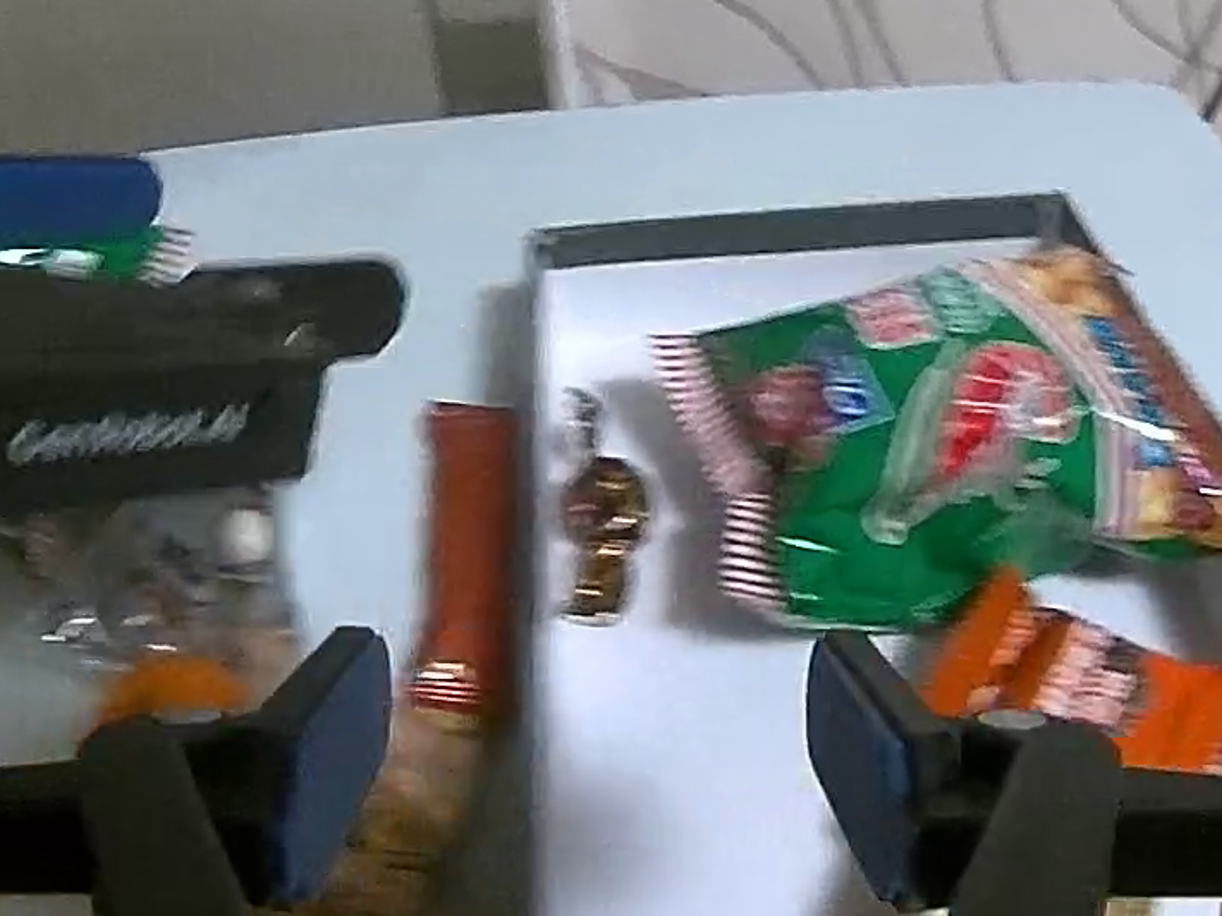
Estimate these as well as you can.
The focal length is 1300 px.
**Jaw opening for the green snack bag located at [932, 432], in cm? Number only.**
7

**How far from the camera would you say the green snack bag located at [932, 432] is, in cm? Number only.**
28

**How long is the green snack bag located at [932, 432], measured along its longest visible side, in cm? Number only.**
12

